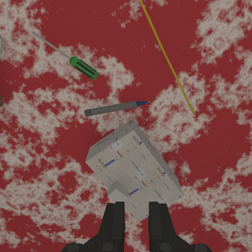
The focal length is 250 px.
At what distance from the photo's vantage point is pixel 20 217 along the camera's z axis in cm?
44.1

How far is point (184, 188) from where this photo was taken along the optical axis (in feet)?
1.376

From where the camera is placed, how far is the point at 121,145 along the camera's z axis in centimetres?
33.6

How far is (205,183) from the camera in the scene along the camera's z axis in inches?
16.35

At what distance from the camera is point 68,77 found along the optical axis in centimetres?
35.4

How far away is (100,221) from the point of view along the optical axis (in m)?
0.444

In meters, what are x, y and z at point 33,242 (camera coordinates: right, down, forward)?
(-0.169, 0.215, 0.461)

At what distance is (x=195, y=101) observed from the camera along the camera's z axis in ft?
1.199

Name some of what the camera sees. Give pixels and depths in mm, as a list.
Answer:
- screwdriver [75,62]: 333 mm
- box [134,169]: 349 mm
- block [117,192]: 338 mm
- pen [115,108]: 359 mm

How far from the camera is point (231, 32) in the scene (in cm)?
33.1
